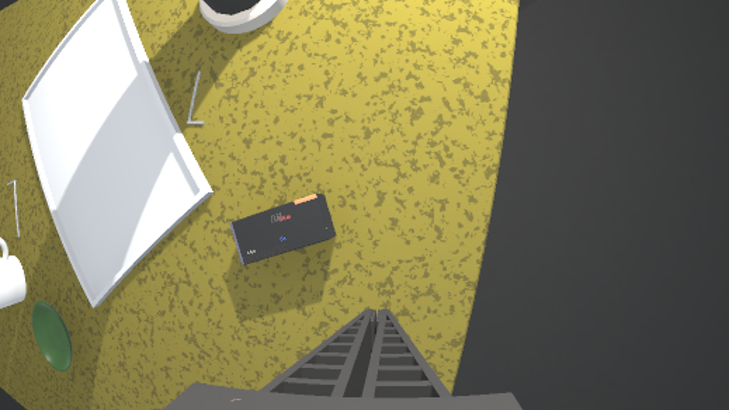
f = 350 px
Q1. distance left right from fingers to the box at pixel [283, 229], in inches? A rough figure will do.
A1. 3 in to the left.

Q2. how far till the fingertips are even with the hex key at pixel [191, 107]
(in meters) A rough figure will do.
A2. 0.12 m.

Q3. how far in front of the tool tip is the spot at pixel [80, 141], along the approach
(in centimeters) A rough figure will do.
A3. 12 cm.

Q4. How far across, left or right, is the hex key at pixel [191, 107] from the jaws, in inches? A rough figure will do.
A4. 7 in to the left.

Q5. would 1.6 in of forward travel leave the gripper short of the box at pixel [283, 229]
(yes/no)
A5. Yes.

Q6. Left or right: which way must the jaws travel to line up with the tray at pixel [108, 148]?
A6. Left.

